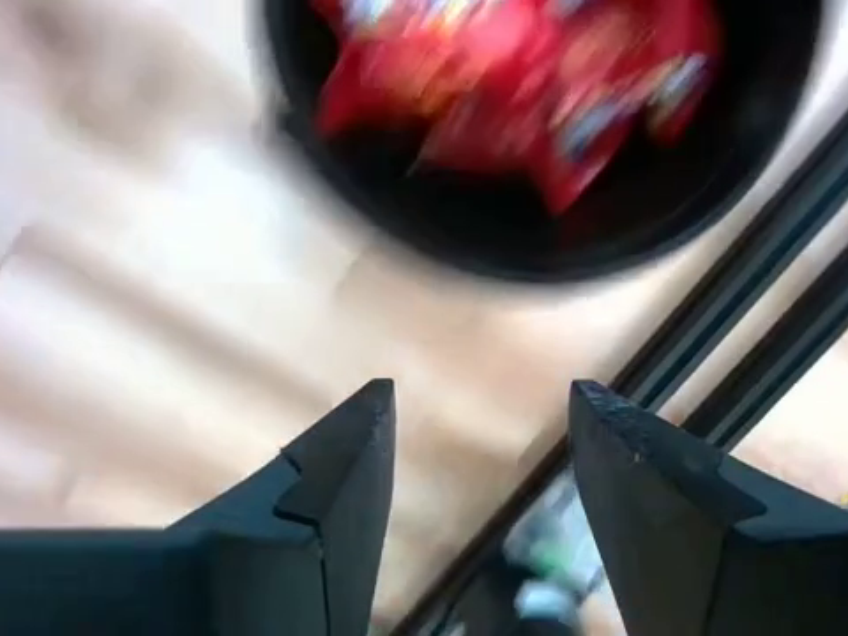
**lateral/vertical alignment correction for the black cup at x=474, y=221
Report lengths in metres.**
0.001 to the left, then 0.019 up

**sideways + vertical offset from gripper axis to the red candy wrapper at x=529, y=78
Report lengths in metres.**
0.017 to the right, then 0.062 up

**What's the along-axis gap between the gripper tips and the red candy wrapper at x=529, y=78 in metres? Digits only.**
0.104

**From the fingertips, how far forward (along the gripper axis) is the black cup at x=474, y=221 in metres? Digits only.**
0.088

